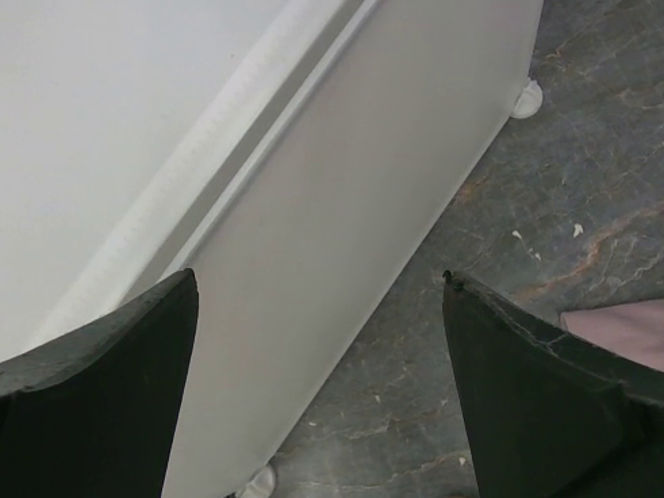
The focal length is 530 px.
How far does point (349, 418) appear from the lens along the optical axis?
17.44 inches

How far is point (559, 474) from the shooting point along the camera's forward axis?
8.1 cm

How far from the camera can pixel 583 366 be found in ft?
0.276

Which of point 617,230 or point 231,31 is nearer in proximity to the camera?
point 231,31

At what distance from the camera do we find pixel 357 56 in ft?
0.607

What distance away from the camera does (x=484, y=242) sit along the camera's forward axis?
448 millimetres

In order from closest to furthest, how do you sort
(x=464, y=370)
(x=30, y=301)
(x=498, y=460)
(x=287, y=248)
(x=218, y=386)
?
(x=498, y=460) < (x=464, y=370) < (x=30, y=301) < (x=287, y=248) < (x=218, y=386)

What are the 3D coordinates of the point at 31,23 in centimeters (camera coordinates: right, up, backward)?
(-12.4, 9.3, -21.1)

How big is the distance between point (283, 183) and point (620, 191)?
348mm

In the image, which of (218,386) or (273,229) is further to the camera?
(218,386)

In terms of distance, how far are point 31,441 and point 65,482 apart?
0.013 metres

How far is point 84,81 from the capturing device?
19.5 centimetres

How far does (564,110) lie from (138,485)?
1.500 ft

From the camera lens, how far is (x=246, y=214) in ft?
0.604

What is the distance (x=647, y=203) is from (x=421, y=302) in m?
0.197

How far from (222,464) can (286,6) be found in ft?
0.915

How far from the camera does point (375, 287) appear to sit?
1.364 ft

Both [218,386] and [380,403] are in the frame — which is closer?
[218,386]

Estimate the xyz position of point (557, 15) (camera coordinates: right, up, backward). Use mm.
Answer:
(207, 214, -476)

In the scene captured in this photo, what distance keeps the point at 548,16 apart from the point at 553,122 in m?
0.106

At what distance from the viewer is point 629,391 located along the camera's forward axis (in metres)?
0.070

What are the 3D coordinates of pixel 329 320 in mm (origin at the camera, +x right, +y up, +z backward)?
(-2, -48, -359)

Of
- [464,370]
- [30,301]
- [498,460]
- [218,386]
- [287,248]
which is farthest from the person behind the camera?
[218,386]
